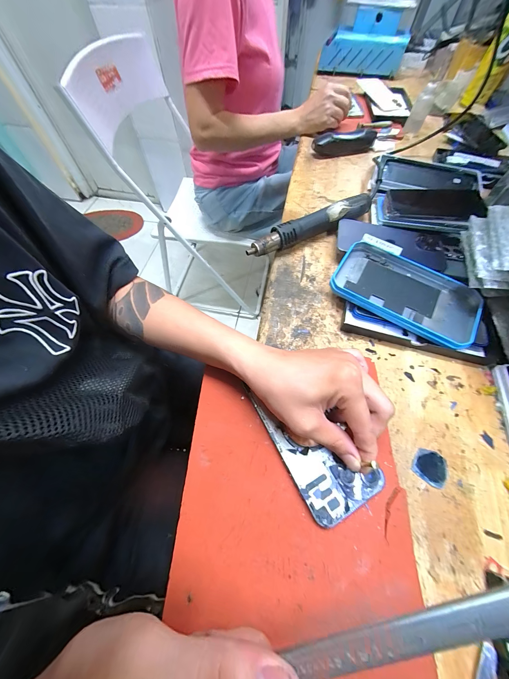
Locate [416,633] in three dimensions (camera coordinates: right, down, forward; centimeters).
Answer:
(5.8, 10.6, 8.5)

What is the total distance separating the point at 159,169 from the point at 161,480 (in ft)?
5.82

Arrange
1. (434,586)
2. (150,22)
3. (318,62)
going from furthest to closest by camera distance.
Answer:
(150,22) → (318,62) → (434,586)

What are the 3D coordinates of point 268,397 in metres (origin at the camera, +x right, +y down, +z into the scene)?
(0.012, 0.050, 0.204)

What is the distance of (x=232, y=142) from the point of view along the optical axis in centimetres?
54.2

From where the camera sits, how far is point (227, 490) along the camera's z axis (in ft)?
0.72

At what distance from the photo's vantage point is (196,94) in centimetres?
51.3

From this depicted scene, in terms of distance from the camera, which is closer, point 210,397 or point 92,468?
point 210,397

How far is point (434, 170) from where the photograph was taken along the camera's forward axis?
0.43 metres

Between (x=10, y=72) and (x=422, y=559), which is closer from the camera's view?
(x=422, y=559)

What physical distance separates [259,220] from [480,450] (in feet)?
2.52

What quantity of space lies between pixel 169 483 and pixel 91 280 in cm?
30.9

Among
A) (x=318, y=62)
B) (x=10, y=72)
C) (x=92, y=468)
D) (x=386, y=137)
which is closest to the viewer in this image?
(x=92, y=468)

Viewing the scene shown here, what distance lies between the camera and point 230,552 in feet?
0.64

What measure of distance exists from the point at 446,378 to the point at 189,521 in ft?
1.03

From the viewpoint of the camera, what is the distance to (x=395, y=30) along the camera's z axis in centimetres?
63.4

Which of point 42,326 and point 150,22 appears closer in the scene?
point 42,326

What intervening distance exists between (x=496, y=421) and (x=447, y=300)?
0.15 m

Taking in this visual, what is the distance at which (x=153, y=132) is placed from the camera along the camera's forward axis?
1.31m

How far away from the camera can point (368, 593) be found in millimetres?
186

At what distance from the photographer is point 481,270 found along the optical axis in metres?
0.26

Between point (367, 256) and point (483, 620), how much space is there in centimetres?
34.0

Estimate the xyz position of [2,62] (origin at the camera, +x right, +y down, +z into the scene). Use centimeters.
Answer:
(-142.3, -156.4, 132.8)
